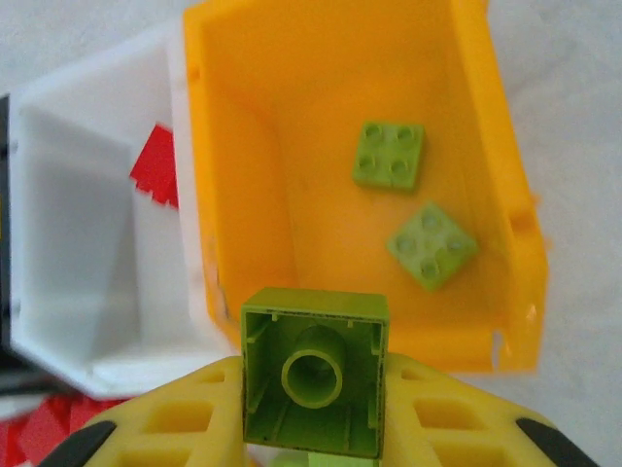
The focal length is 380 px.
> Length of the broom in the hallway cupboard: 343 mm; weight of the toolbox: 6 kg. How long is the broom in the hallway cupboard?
The broom in the hallway cupboard is 343 mm long.
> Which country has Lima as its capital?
Peru
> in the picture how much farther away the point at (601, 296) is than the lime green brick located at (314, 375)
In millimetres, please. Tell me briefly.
It's 87 millimeters farther away.
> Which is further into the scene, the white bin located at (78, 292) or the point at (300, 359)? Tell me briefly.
The white bin located at (78, 292).
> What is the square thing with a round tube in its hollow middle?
It's a toy building brick seen from its underside.
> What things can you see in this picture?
I can see a yellow gripper, green and red toy bricks, an orange bin and a white bin on a pale surface.
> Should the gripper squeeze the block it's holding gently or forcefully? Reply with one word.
Gently
